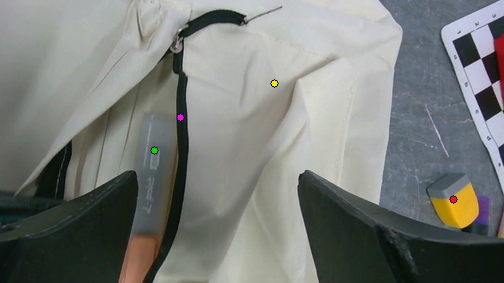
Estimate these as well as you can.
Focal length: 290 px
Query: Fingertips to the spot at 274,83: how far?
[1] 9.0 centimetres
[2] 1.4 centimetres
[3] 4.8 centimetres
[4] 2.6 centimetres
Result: [1] 9.0 centimetres
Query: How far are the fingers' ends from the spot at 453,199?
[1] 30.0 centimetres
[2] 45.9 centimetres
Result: [1] 30.0 centimetres
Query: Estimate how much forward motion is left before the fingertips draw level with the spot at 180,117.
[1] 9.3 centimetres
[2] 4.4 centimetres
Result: [2] 4.4 centimetres
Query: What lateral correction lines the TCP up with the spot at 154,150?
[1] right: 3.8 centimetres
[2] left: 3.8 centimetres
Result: [2] left: 3.8 centimetres
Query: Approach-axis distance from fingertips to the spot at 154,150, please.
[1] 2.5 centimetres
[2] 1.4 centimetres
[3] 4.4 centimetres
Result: [1] 2.5 centimetres
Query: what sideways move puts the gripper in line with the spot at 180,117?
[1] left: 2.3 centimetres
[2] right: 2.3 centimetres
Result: [1] left: 2.3 centimetres
